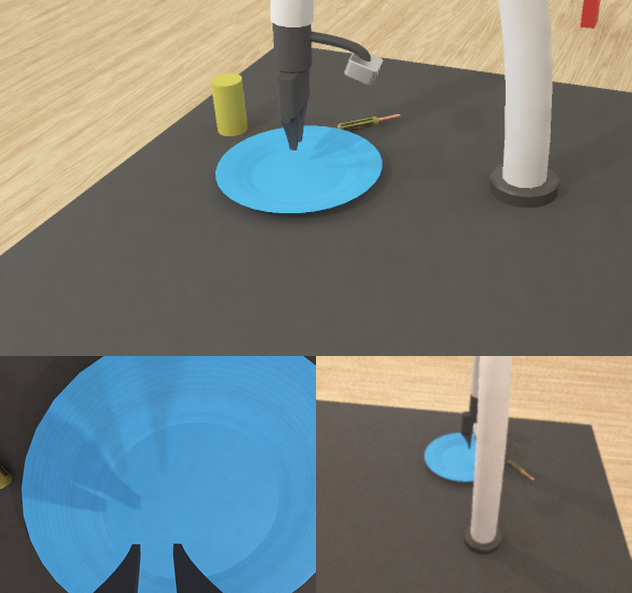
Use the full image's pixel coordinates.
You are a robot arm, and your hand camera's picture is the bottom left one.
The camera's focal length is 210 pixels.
What is the distance between the camera and the plate at pixel [178, 473]?
Answer:
152 millimetres from the camera.
What distance separates pixel [300, 533] from the camera?
Answer:
Approximately 169 millimetres.
Is pixel [3, 393] less than 200 millimetres from the camera? (yes/no)
Answer:
Yes
Along the viewing direction, how far away is pixel [172, 488]?
Answer:
Roughly 156 millimetres from the viewpoint.
depth from camera for pixel [147, 587]
Answer:
Around 185 millimetres.
